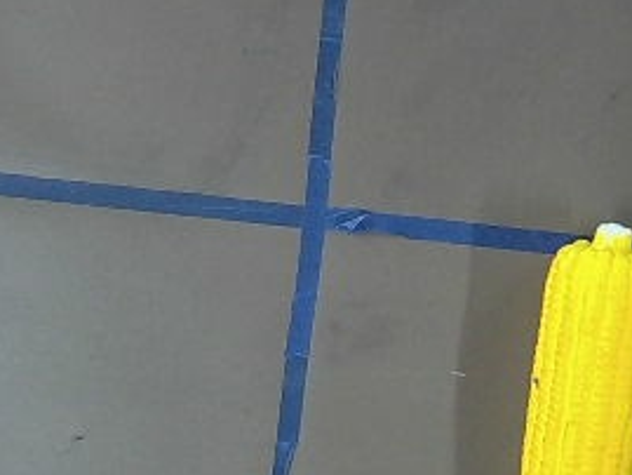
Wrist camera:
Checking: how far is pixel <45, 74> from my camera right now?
Its depth is about 18.6 in.
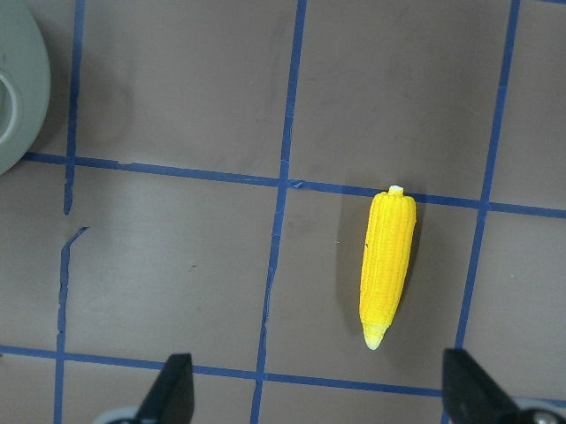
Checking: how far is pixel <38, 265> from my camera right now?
Its depth is about 19.1 in.
